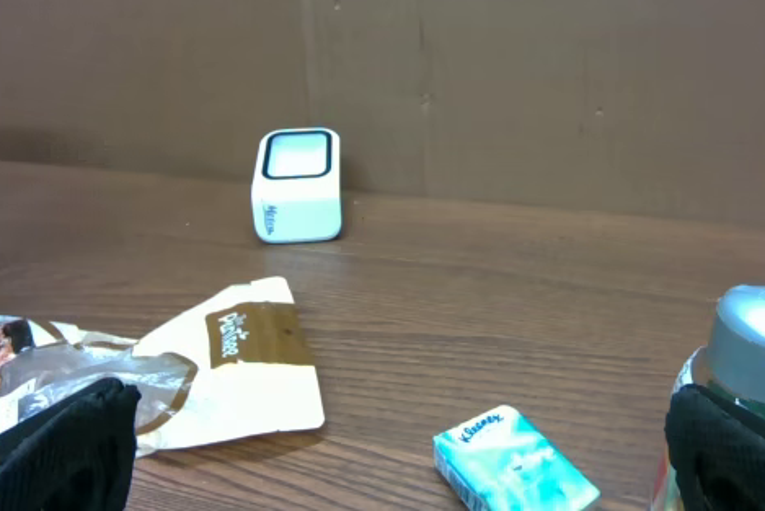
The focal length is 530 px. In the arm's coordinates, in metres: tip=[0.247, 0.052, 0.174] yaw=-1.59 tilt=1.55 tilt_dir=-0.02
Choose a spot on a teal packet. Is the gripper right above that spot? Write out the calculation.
Teal packet: pixel (504, 469)
Where the gripper would land: below the image
Offset right in the image: about 0.043 m
Offset up in the image: about 0.114 m
Image right, in the arm's axes = (cos(yaw), sin(yaw)) = (cos(-1.59), sin(-1.59)) = (-0.019, -1.000)
Image up, in the arm's axes = (-sin(yaw), cos(yaw)) = (1.000, -0.019)
Move = offset right * image right + offset up * image up = 0.043 * (-0.019, -1.000) + 0.114 * (1.000, -0.019) = (0.113, -0.045) m
Target = tip + move = (0.247, 0.052) + (0.113, -0.045) = (0.360, 0.007) m
Length of the move = sqrt(0.113^2 + (-0.045)^2) = 0.122 m
Lined up (within 0.02 m)? 0.122 >= 0.02, so no
